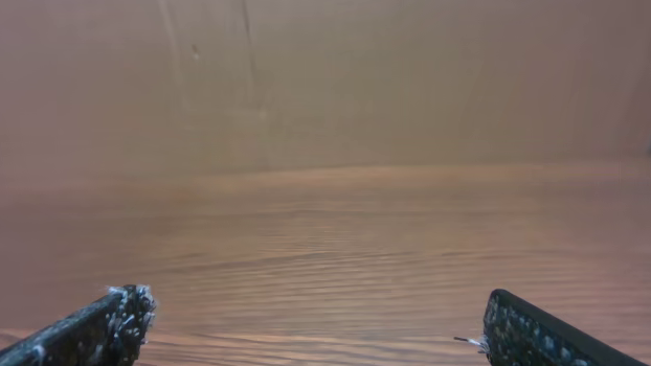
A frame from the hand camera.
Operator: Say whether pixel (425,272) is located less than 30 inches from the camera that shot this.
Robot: yes
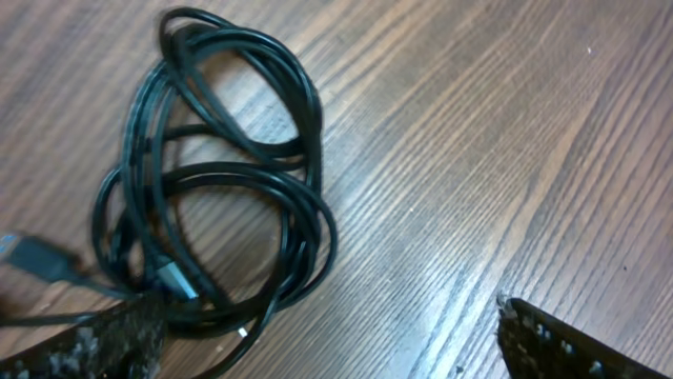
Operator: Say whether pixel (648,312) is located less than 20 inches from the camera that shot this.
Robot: yes
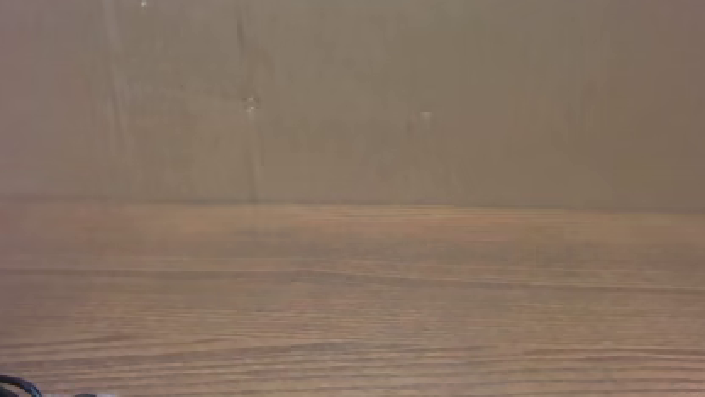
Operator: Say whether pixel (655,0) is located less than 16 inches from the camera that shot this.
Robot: no
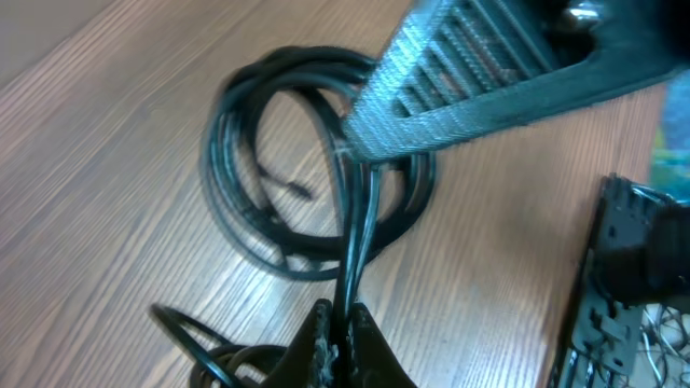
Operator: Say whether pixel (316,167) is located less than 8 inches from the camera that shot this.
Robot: no
